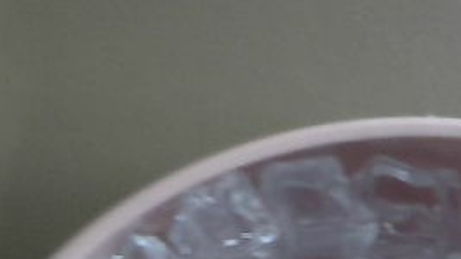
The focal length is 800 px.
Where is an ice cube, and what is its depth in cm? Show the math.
Position in the image: (411, 202)
Endpoints: (366, 207), (453, 224)
Apparent size = sqrt((453 - 366)^2 + (224 - 207)^2) = 89 px
Physical size: about 2.1 cm
Depth = focal length * physical size / apparent size = 800 * 2.1 / 89 = 18.9 cm
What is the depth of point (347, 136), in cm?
15.1
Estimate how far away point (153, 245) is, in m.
0.189
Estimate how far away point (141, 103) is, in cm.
25.0
